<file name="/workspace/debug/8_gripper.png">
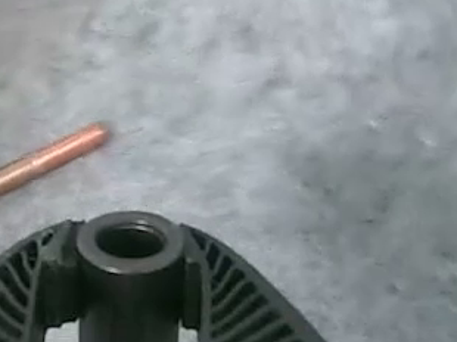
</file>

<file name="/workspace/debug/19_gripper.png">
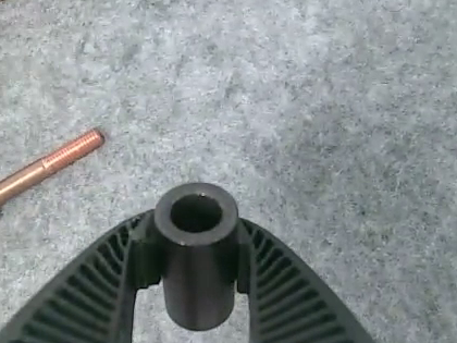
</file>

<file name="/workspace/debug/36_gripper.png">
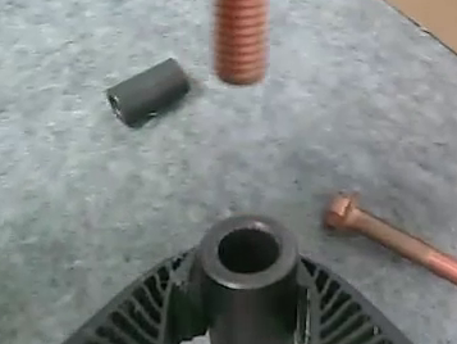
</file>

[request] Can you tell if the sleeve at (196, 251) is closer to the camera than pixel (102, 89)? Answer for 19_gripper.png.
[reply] yep
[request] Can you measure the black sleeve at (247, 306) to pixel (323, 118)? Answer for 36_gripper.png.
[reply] The distance is about 17.6 centimeters.
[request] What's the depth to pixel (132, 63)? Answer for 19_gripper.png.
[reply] 24.7 centimeters from the camera.
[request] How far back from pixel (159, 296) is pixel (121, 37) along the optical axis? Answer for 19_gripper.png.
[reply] by 3.6 centimeters
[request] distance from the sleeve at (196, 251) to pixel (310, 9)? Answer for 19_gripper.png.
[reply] About 16.5 centimeters, straight-line.
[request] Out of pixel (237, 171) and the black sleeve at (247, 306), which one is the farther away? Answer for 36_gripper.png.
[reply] Pixel (237, 171) is farther.
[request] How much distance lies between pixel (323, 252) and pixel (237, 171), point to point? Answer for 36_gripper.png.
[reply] 5.3 centimeters
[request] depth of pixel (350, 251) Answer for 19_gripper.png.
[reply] 20.8 centimeters or so.
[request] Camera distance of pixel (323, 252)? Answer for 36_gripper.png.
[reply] Depth: 24.6 centimeters.
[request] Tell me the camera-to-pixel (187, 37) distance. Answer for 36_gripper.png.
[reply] Depth: 29.9 centimeters.
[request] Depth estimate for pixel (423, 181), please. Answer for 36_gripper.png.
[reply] Somewhere near 26.4 centimeters.
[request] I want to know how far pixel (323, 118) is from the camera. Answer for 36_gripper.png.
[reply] 27.8 centimeters, roughly.
